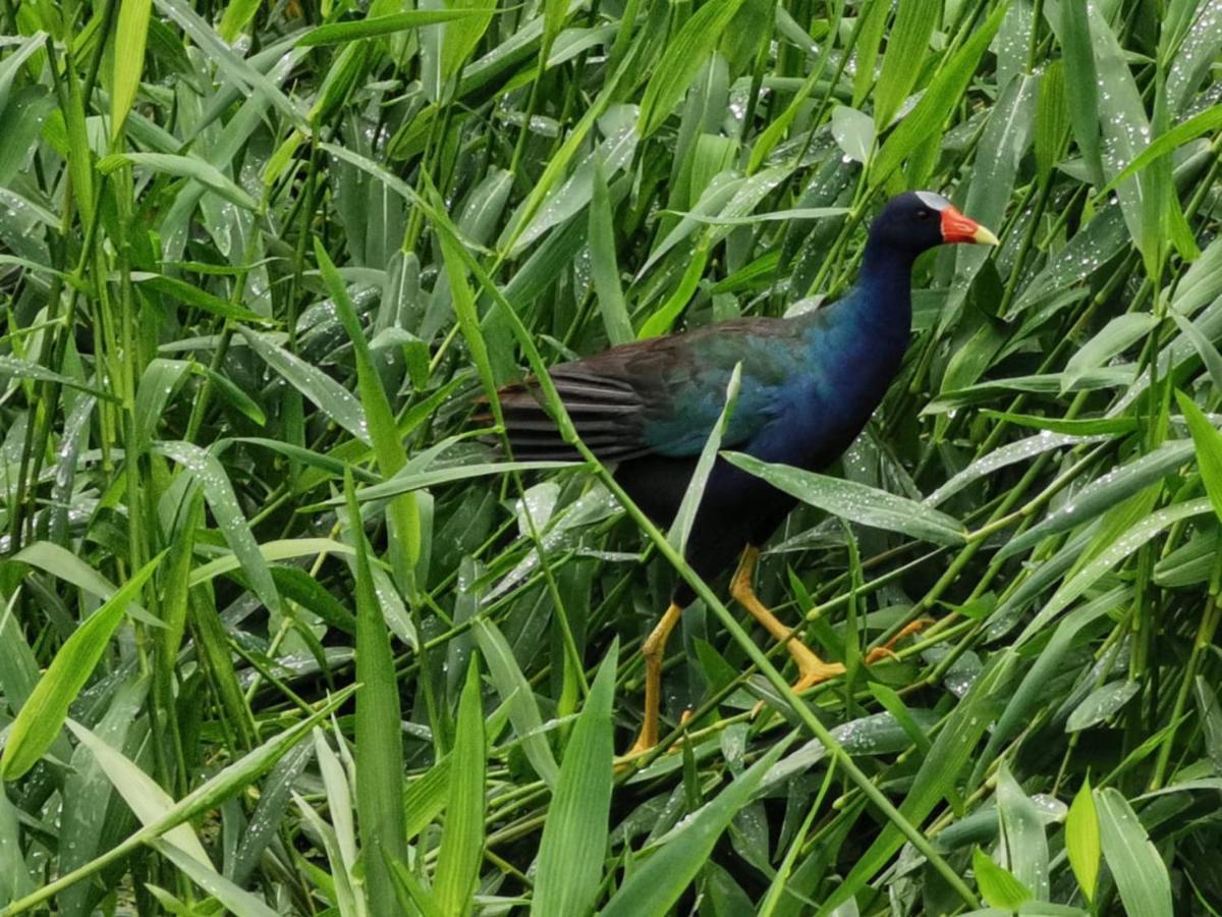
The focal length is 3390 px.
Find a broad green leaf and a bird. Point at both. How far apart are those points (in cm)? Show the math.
Broad green leaf: at (378, 428), depth ≈ 131.9 cm
Bird: at (766, 416), depth ≈ 175.9 cm
Offset in the image plane ≈ 17.2 cm
Depth offset = 175.9 - 131.9 = 44.0 cm
Straight-line distance = sqrt(offset in the image plane^2 + depth offset^2) = sqrt(17.2^2 + 44.0^2) = 47.2 cm
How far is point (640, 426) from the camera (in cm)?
175.0
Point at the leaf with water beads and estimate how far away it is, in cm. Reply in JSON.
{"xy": [856, 501], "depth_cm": 134.4}
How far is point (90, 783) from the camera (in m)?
1.370
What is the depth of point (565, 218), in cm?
153.9
